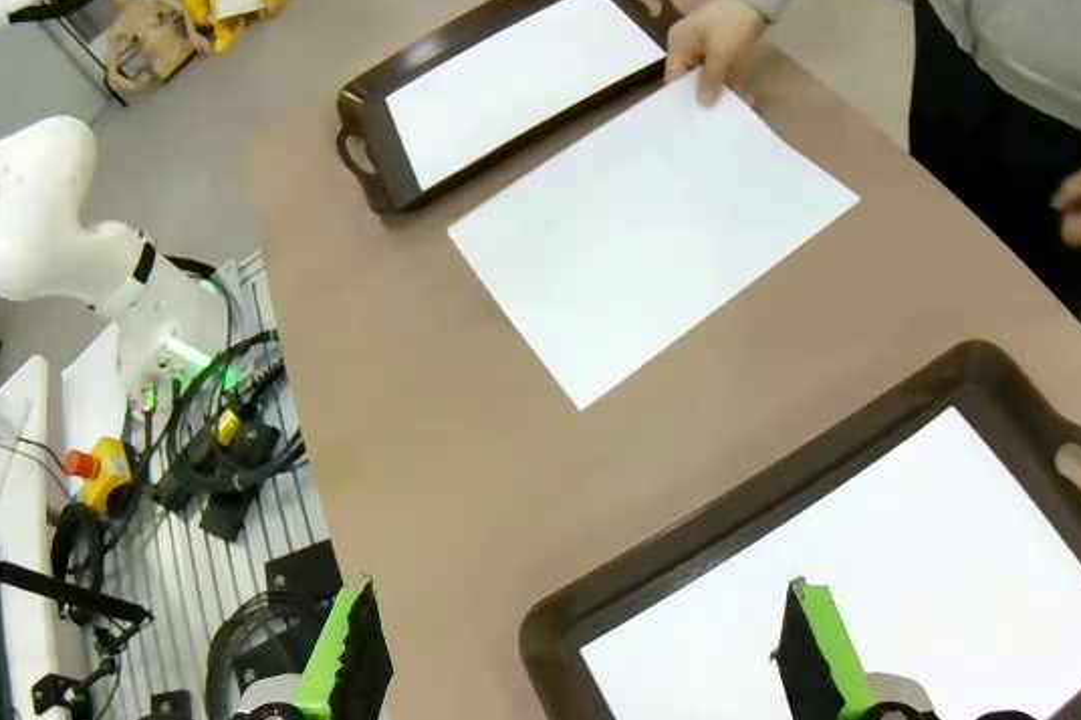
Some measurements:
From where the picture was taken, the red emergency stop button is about 80.5 centimetres away.
